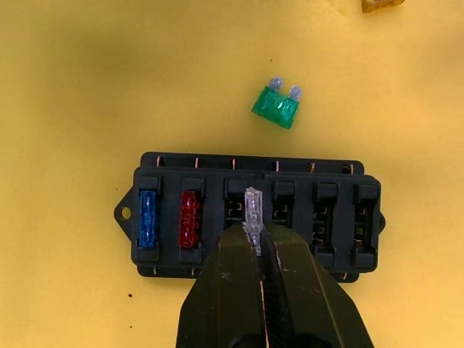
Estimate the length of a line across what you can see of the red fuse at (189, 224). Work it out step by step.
Physical size ~ 2.0 cm
Opposite edges: (188, 248), (191, 191)
Size in pixels = sqrt((191 - 188)**2 + (248 - 191)**2) = 57 px
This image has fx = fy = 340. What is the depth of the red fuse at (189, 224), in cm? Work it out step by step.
Distance = focal length * physical size / size in pixels = 340 * 2.0 / 57 = 11.9 cm
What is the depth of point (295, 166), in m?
0.135
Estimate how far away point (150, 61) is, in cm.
14.2
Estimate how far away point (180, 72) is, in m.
0.143
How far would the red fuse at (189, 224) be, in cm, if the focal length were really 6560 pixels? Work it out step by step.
Distance = focal length * physical size / size in pixels = 6560 * 2.0 / 57 = 230.2 cm
